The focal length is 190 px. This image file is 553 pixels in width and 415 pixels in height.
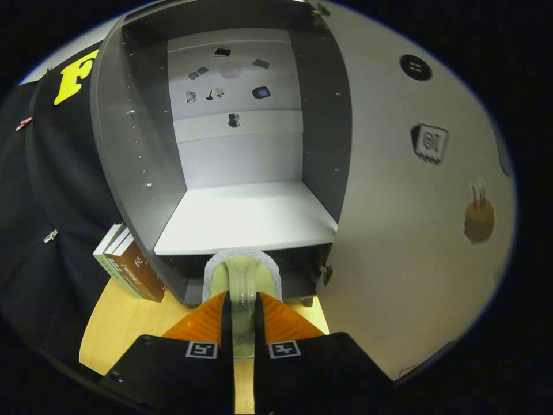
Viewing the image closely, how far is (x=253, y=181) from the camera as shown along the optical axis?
55.1 cm

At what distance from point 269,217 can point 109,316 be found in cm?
66.0

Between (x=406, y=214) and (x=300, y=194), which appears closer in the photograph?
(x=406, y=214)

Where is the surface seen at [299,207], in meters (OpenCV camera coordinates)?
(0.054, -0.001, 0.432)

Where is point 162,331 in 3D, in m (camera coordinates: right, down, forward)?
(-0.304, 0.408, 0.348)

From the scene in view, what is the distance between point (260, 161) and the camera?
1.707 ft

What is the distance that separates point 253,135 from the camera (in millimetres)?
476

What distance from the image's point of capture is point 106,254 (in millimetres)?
315

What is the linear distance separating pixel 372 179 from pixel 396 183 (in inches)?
1.77

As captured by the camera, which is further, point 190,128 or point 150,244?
point 190,128

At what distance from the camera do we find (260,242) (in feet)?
1.055

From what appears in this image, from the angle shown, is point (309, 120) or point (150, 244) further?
point (309, 120)

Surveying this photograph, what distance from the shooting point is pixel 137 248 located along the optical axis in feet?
1.285

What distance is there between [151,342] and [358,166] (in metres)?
0.302

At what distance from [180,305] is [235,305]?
1.591ft

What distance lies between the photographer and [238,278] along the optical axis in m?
0.153

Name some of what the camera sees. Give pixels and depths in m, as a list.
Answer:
- open cabinet [240, 216]: 0.395 m

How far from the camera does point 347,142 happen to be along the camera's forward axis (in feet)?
0.963
